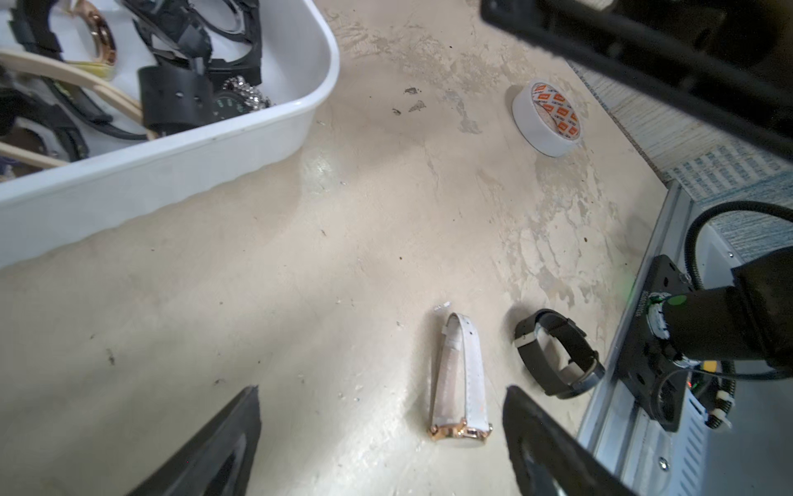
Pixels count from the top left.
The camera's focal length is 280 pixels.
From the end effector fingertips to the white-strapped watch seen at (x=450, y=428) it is 3.5 inches.
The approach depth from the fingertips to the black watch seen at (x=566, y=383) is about 2.6 inches.
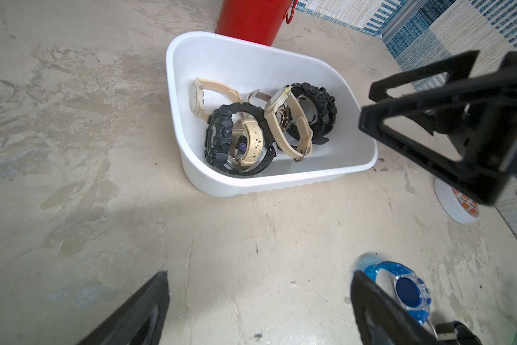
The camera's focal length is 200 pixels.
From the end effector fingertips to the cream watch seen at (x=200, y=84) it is 8.0 inches.
